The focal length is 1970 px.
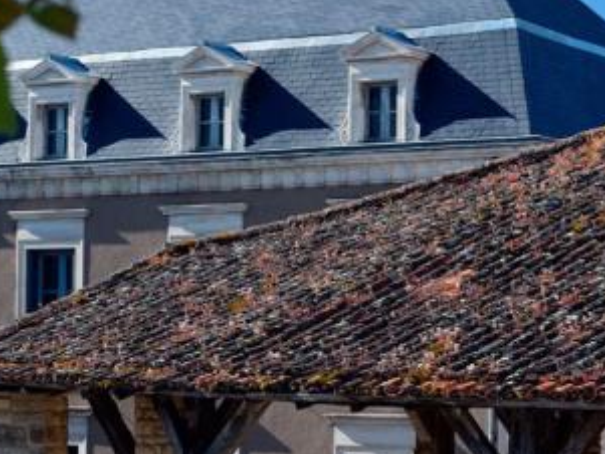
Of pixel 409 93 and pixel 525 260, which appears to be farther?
pixel 409 93

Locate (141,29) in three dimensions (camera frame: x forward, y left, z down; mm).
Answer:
(26061, 2116, -2604)

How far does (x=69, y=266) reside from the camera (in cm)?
2528

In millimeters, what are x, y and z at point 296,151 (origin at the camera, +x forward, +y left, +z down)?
(23264, 71, -887)

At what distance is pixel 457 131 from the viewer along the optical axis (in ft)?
74.2

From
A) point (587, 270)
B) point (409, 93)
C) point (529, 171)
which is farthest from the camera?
point (409, 93)

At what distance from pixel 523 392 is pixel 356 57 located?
1284 centimetres

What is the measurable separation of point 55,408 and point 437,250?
3114 mm

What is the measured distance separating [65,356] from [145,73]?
11576 mm

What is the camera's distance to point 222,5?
2587 cm

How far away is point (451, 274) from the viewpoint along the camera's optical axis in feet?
44.2

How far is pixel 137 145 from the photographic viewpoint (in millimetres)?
24836

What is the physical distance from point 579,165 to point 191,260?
332 centimetres

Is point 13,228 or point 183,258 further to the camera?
point 13,228

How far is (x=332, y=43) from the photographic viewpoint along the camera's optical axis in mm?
24025

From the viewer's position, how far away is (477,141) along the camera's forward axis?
22.2m

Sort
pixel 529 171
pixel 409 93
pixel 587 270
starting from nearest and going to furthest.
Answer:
pixel 587 270, pixel 529 171, pixel 409 93

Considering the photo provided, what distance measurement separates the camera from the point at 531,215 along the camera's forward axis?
14.3 metres

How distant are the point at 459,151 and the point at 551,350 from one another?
435 inches

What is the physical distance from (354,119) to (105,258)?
385 centimetres

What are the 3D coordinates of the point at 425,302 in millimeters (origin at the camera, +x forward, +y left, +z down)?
(12953, -806, 495)

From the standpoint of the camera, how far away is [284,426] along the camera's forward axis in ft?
76.1
